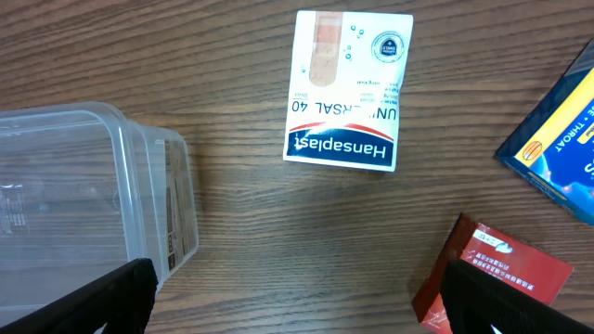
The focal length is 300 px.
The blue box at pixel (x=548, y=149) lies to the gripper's right.
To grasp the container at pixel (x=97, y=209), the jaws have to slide left.
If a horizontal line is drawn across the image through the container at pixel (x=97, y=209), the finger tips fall below it.
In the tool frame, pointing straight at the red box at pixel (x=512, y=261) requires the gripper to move down.
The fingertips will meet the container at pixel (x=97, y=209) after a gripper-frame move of 183mm left, 80mm down and 162mm forward.
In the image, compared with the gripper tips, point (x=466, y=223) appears higher.
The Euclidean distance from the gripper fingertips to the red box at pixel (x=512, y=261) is 193mm.
